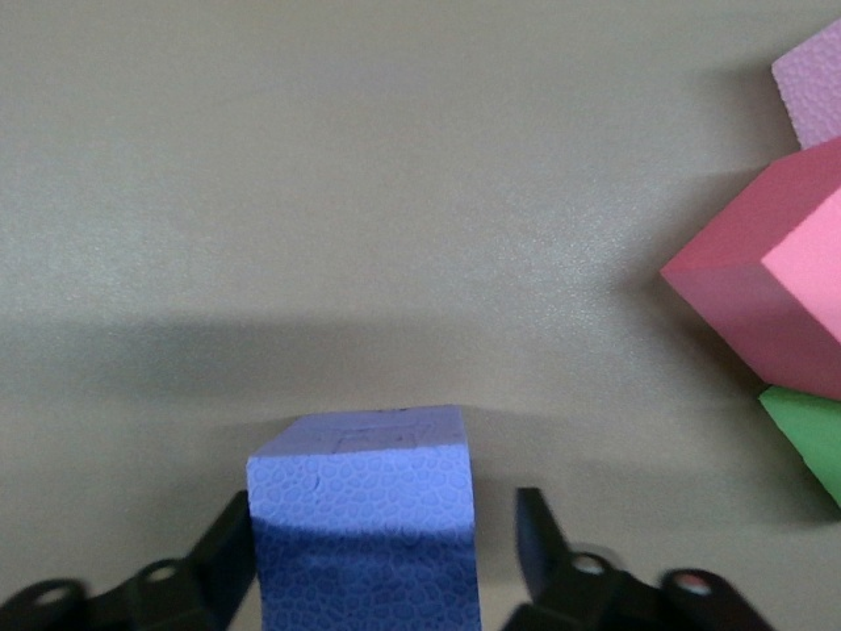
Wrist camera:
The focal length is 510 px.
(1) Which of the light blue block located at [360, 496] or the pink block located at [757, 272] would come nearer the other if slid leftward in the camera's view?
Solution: The pink block
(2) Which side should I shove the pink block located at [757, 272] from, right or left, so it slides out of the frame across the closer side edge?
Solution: Left
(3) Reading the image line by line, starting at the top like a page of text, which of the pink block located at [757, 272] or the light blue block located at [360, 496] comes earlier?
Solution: The pink block
